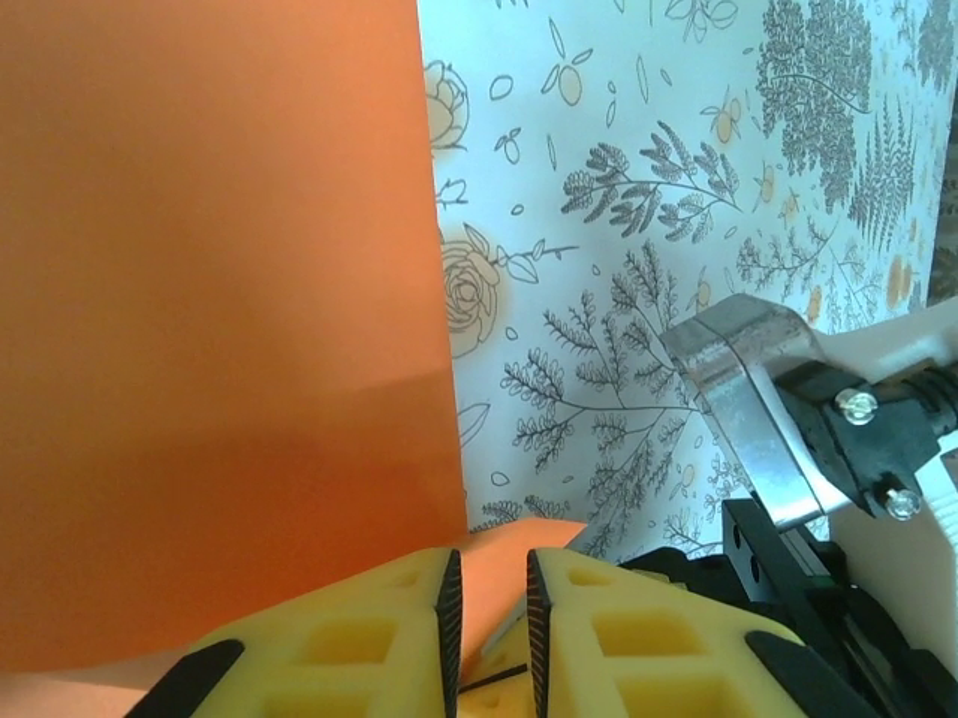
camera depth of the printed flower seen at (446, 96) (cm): 12
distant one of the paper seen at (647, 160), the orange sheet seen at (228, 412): paper
